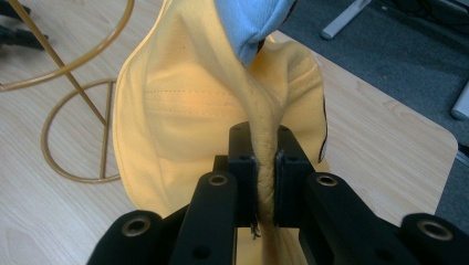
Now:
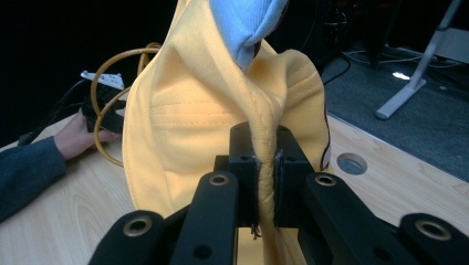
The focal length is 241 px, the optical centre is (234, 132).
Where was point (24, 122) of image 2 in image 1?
out of view
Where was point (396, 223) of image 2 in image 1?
[329, 141]
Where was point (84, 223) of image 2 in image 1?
out of view
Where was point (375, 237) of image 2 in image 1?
on the gripper
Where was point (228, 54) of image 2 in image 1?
moved
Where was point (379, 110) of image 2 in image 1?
[325, 30]
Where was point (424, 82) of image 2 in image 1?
[369, 0]
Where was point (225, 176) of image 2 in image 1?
on the gripper
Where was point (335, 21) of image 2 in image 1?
out of view
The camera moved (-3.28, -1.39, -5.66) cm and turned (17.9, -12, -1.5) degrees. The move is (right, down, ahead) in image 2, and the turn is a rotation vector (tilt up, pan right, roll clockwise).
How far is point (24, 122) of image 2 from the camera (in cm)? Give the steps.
Same point in image 1: out of view, so can't triangulate
Depth by eye ≈ 119.4 cm
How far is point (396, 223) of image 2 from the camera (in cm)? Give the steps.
Same point in image 1: (329, 141)
Lens distortion: small
With the camera's turn undone = (329, 141) rotated by (-17.9, 12, 1.5) degrees = (402, 230)
Parallax in y = 230 − 223 = 7 px, too small to triangulate
Depth by eye ≈ 34.3 cm
